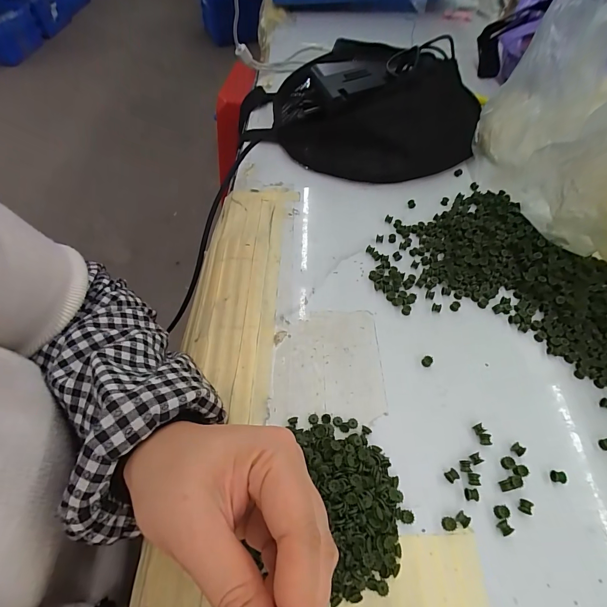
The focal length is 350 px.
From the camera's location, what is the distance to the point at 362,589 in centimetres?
19.7

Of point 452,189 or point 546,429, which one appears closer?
point 546,429

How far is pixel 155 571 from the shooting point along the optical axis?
200 millimetres

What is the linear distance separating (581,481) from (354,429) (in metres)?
0.15

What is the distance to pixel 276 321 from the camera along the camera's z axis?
29.5cm

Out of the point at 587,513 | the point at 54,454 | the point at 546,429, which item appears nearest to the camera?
the point at 54,454

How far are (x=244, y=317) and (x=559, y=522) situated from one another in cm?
25.5

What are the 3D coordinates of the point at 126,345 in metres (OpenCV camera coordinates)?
(-0.116, 0.028, 0.227)

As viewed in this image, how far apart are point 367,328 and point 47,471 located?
23.1 centimetres

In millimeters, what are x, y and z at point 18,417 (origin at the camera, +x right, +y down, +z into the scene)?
(-152, 61, 184)

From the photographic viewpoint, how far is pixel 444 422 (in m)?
0.25

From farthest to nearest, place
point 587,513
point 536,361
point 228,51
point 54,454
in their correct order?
1. point 228,51
2. point 536,361
3. point 587,513
4. point 54,454

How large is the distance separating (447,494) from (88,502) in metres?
0.21

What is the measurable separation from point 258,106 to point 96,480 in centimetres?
48.4

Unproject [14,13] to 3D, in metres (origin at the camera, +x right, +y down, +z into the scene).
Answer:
(-1.549, -1.552, 1.856)

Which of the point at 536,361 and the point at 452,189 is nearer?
the point at 536,361

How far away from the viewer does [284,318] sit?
0.974 ft

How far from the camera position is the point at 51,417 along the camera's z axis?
20.7 centimetres

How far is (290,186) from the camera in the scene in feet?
1.28

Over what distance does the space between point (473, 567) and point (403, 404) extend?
3.96 inches

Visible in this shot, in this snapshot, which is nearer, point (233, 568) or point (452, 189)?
point (233, 568)

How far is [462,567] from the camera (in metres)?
0.21

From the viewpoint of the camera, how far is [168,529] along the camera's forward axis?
0.477 ft
